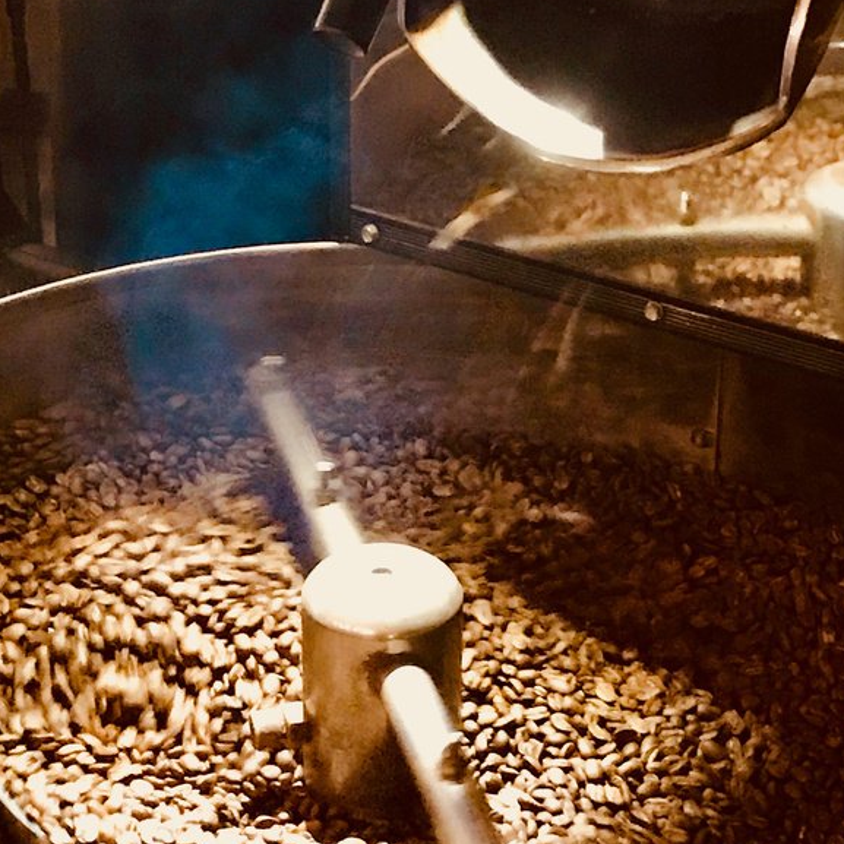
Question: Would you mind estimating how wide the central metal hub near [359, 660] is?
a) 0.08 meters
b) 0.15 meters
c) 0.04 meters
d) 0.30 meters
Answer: a)

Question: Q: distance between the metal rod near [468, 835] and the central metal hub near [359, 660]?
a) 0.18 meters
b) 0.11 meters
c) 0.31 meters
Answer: b)

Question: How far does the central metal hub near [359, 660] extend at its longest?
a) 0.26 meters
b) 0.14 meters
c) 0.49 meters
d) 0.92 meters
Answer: b)

